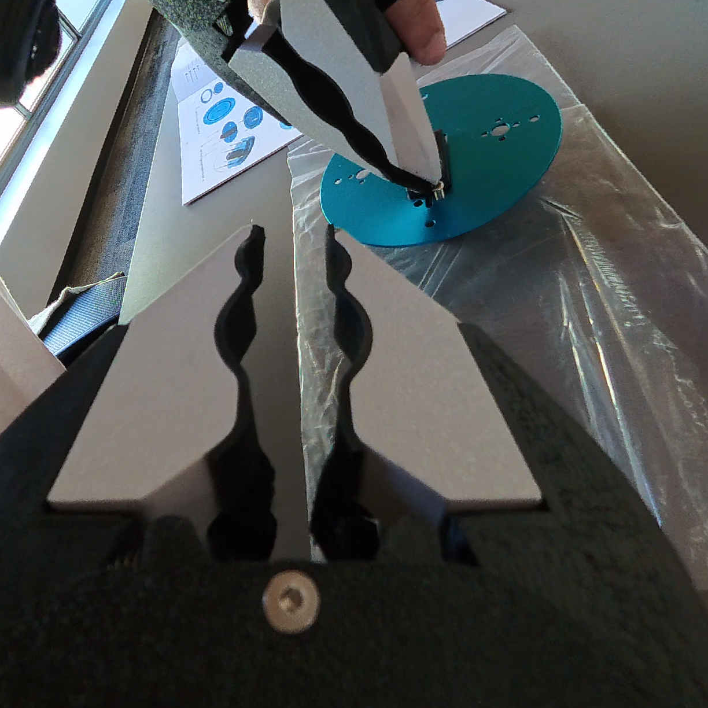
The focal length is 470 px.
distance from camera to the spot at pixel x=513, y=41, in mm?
293 millimetres from the camera.

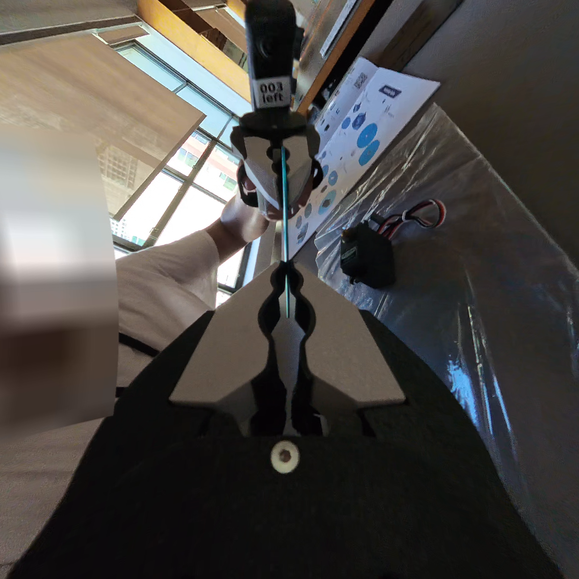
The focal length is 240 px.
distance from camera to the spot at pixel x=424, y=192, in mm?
198 millimetres from the camera.

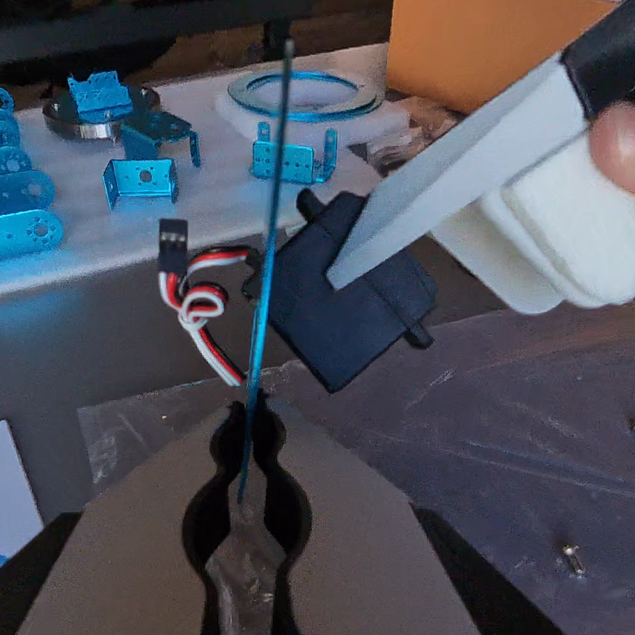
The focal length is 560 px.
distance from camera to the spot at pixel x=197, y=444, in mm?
108 millimetres from the camera.

